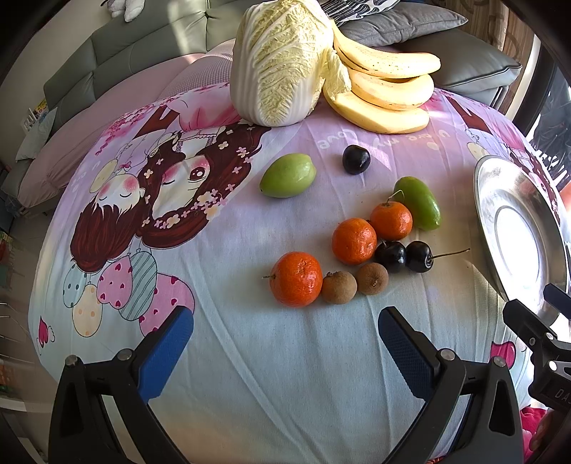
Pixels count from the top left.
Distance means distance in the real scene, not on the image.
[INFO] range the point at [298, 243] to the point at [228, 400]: 5.7 inches.
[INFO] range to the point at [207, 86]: 13.6 inches.
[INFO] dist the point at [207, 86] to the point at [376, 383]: 21.1 inches.
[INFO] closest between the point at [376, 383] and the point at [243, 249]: The point at [376, 383].
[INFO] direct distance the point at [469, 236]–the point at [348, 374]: 7.1 inches.
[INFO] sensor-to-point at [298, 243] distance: 7.3 inches.
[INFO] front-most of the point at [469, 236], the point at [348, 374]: The point at [348, 374].
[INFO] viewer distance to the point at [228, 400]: 5.4 inches.
